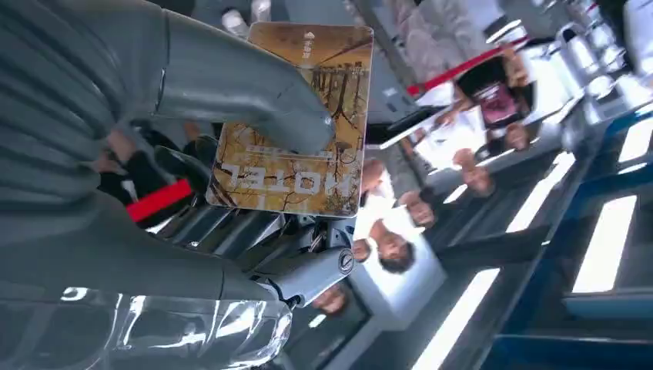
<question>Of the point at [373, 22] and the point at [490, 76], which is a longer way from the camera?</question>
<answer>the point at [490, 76]</answer>
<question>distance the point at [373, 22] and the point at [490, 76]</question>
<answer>about 111 cm</answer>
